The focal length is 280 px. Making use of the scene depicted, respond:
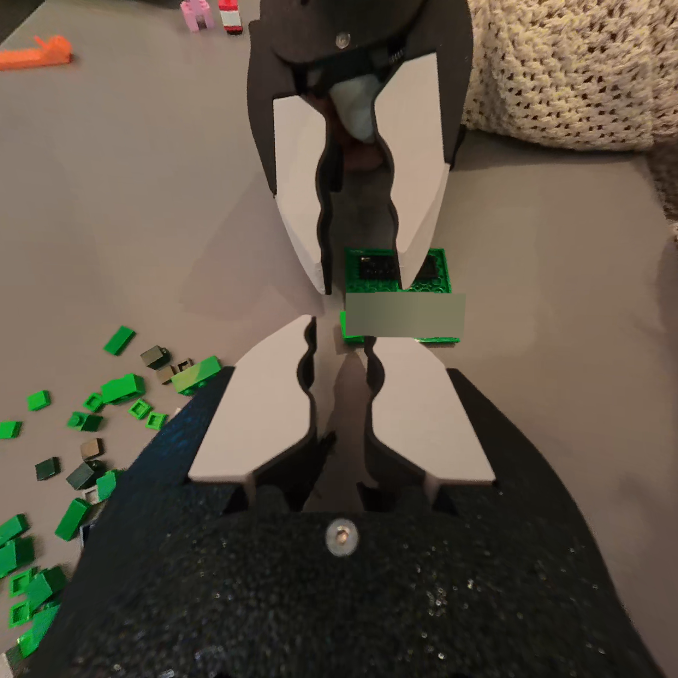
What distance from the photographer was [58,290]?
0.172 metres

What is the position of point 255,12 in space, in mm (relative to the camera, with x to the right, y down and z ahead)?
(-85, -330, 288)

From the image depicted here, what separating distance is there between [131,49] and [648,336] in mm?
467

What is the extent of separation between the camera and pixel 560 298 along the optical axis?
18.1 centimetres

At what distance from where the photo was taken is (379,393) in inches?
3.31

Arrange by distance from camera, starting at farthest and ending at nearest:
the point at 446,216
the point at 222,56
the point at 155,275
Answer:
the point at 222,56, the point at 446,216, the point at 155,275

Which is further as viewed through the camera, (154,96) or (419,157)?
(154,96)

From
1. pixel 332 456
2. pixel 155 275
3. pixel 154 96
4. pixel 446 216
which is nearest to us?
pixel 332 456

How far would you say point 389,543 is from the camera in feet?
0.160

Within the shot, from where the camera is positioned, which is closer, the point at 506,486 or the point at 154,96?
the point at 506,486

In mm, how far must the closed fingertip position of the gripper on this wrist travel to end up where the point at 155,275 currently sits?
124

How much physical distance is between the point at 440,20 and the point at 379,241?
10.1cm

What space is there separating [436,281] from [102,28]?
39.6 centimetres

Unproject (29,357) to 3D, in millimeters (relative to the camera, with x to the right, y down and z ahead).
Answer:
(-170, 10, 157)

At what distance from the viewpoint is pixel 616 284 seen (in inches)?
7.32

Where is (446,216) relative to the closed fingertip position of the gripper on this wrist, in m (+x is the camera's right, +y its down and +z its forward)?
(0.076, -0.078, 0.059)

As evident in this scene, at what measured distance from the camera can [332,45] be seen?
0.119m

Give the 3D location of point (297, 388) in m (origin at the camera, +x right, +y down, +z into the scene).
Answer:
(-0.012, 0.015, 0.086)

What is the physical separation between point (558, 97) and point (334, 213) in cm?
17.2

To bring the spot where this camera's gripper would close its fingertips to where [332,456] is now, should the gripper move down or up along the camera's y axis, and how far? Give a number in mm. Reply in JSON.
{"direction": "down", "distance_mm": 69}

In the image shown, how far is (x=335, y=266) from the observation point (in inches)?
7.29

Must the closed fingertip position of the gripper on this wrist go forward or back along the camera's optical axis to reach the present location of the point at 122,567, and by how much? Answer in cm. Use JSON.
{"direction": "back", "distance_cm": 9.5}

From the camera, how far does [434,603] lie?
0.042 m

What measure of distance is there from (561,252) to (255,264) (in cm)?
20.6

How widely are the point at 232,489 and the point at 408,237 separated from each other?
11.7cm

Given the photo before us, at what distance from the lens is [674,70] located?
0.185 m
